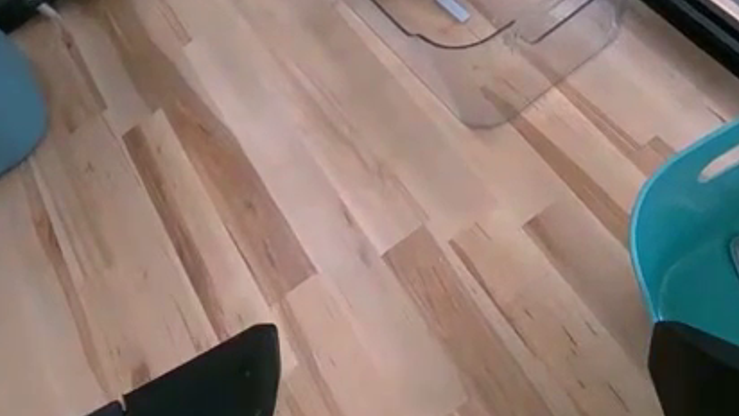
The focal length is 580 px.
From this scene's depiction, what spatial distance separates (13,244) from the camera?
1.751 ft

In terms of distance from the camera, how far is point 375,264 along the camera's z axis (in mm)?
417

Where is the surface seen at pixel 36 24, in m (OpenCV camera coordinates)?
(-0.355, -0.196, 0.664)

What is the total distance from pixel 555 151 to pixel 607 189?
47 millimetres

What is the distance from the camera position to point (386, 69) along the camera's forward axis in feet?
1.609

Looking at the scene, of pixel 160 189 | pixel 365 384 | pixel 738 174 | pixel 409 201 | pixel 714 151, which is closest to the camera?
pixel 714 151

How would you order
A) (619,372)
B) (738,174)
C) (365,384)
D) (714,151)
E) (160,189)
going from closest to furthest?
(714,151)
(738,174)
(619,372)
(365,384)
(160,189)

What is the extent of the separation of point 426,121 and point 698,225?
0.694 feet

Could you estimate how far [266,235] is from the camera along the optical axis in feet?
1.498

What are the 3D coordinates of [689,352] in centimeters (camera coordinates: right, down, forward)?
(5.2, 2.3, 8.8)

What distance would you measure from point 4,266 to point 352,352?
33.3cm

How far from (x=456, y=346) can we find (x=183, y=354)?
204 millimetres

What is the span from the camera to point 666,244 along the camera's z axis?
1.048 feet

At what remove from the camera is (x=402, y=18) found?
0.508 meters

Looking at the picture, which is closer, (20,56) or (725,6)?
(725,6)

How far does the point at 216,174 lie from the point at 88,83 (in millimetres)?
198

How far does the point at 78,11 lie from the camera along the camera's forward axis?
2.137ft

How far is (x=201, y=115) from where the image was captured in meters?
0.532

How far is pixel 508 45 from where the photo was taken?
1.514 feet

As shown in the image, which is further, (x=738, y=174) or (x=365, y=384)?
(x=365, y=384)

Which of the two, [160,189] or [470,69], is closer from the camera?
[470,69]

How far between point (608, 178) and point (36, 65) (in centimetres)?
57.3

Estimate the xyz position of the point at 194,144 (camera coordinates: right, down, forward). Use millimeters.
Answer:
(-149, -54, 519)
